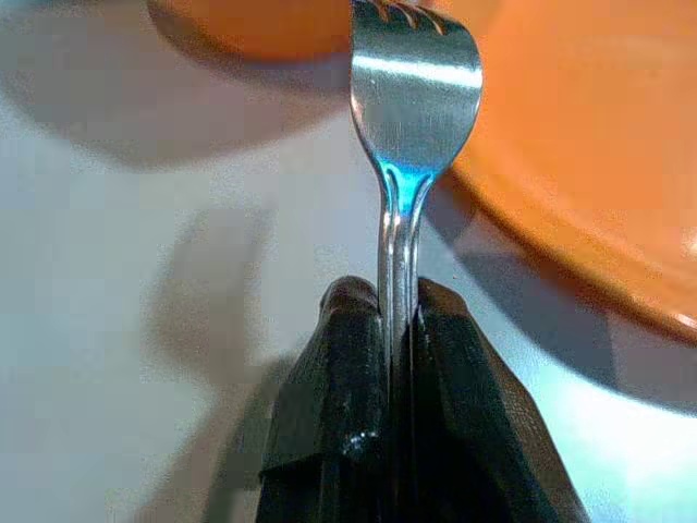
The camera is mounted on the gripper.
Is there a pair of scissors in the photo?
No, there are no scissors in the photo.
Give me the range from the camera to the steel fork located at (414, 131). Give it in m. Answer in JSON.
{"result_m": 0.097}
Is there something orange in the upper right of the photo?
Yes, there is.
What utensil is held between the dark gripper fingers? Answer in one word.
Fork
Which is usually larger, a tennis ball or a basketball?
A basketball is usually larger than a tennis ball.
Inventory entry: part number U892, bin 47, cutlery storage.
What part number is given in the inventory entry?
The part number is U892.
